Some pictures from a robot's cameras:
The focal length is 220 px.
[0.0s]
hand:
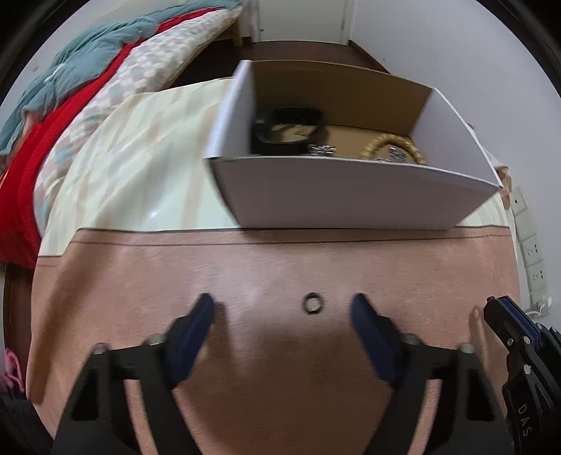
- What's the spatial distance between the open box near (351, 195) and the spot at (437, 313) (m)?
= 0.112
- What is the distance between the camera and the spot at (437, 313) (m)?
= 0.121
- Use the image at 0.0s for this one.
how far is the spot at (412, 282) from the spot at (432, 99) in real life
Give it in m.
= 0.171
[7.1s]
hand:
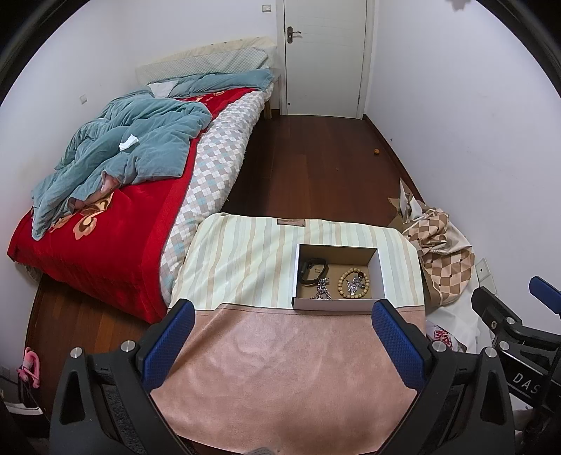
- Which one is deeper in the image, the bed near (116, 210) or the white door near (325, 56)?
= white door
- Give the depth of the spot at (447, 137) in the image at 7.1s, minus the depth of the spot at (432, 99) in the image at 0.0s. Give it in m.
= 0.669
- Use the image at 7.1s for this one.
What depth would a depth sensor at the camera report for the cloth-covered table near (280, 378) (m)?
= 0.342
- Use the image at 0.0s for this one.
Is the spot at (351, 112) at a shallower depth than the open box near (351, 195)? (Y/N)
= N
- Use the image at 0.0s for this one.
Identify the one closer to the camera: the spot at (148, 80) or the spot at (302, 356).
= spot at (302, 356)
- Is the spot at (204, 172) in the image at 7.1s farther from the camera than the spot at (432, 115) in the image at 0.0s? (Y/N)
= Y
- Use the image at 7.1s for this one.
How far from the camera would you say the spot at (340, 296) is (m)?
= 0.441
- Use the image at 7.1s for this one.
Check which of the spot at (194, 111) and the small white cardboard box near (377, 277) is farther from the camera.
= spot at (194, 111)
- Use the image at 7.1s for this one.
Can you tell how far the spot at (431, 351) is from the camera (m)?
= 0.062
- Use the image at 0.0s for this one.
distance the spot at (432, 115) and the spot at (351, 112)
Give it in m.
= 0.083
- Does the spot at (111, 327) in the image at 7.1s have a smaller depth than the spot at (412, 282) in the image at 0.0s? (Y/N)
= N
